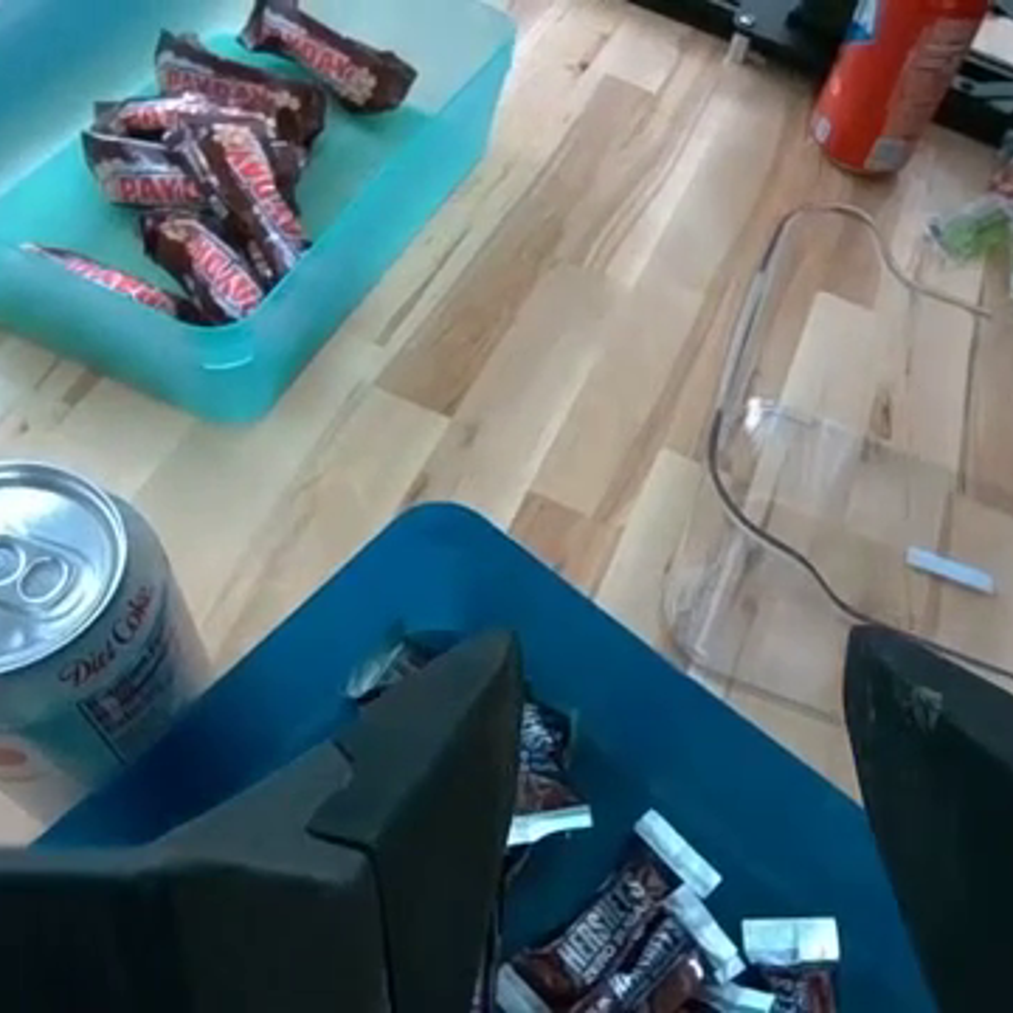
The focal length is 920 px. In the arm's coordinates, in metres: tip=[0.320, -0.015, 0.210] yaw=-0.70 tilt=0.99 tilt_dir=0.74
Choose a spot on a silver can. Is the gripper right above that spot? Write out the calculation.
Silver can: at (26, 637)
Spot straight below the gripper: (513, 972)
Offset right in the picture: about -0.120 m
Offset up in the picture: about 0.045 m
Picture right, in the arm's axes = (cos(yaw), sin(yaw)) = (cos(-0.70), sin(-0.70)) = (0.765, -0.644)
Picture up, in the arm's axes = (-sin(yaw), cos(yaw)) = (0.644, 0.765)
Move = offset right * picture right + offset up * picture up = -0.120 * (0.765, -0.644) + 0.045 * (0.644, 0.765) = (-0.063, 0.112) m
Goal = tip + move = (0.320, -0.015) + (-0.063, 0.112) = (0.257, 0.097) m
Length of the move = sqrt((-0.063)^2 + 0.112^2) = 0.129 m
Lined up (within 0.02 m)? 0.129 >= 0.02, so no
